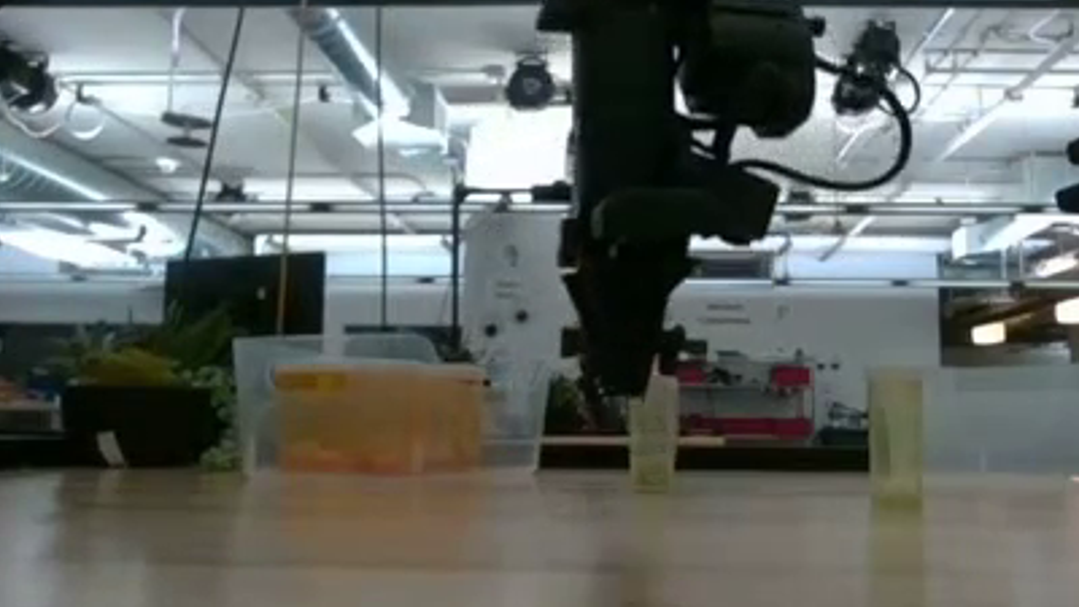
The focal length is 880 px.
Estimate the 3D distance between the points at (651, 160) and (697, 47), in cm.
7.2
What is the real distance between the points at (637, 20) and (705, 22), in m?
0.041
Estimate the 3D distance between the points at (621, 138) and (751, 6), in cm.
11.8
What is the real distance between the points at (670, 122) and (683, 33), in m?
0.065
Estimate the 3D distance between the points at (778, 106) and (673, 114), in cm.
6.3
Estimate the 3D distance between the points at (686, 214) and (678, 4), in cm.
15.8
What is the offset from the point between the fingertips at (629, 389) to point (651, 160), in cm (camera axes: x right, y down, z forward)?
1.1, -12.2, -2.2
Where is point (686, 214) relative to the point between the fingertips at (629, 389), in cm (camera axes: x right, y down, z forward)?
2.5, -8.5, -8.8
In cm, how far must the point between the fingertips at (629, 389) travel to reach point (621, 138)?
13.5
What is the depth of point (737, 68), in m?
0.475
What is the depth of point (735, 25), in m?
0.477
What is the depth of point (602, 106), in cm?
46.2
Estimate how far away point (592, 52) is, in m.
0.466
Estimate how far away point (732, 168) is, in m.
0.474
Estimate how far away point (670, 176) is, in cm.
47.2
